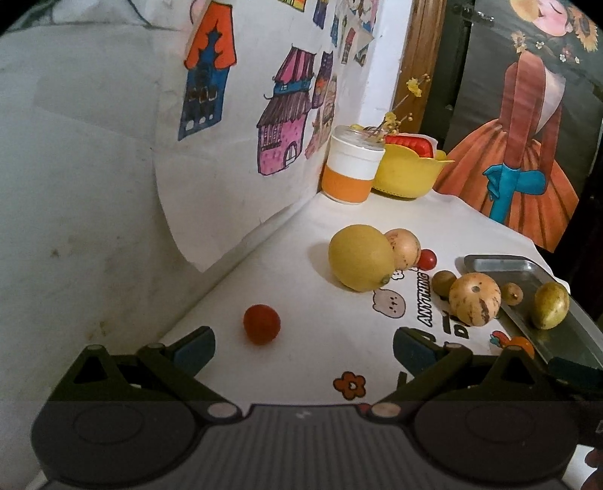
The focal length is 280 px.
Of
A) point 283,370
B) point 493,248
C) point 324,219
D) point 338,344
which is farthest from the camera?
point 493,248

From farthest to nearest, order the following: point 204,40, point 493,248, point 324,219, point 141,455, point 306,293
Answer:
point 493,248, point 324,219, point 306,293, point 204,40, point 141,455

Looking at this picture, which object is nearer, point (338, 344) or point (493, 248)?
point (338, 344)

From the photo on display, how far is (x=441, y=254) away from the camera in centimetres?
34.5

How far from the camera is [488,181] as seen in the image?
736 millimetres

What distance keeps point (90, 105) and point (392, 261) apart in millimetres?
226

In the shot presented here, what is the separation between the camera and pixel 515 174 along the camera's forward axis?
0.69 meters

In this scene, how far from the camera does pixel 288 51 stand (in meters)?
0.17

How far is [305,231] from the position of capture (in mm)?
316

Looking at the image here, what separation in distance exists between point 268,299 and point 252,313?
4.2cm

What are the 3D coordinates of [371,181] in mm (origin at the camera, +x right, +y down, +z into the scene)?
(102, -122, 404)

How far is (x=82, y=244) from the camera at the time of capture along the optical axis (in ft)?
0.30

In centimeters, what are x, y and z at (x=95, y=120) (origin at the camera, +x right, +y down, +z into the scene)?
(-8.0, -5.4, 7.5)

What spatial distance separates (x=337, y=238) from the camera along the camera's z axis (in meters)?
0.23

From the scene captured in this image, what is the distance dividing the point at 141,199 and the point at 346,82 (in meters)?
0.39

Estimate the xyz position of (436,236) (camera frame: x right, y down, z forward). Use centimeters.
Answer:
(20.1, -3.7, 38.9)

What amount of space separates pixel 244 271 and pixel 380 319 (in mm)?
121

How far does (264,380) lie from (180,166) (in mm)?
130

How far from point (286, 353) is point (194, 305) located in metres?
0.08

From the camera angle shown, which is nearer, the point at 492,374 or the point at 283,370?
the point at 492,374

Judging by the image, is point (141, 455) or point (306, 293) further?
point (306, 293)

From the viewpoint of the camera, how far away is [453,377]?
7.4cm

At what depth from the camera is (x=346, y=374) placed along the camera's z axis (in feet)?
0.56
